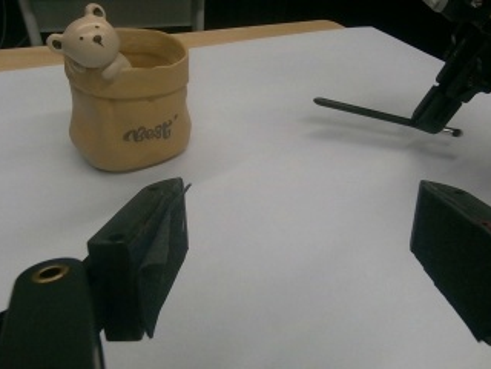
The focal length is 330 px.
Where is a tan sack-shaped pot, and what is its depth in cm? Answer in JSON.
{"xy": [129, 119], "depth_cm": 21.3}
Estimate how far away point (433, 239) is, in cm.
9.1
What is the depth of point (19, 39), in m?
1.452
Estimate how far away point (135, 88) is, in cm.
20.3
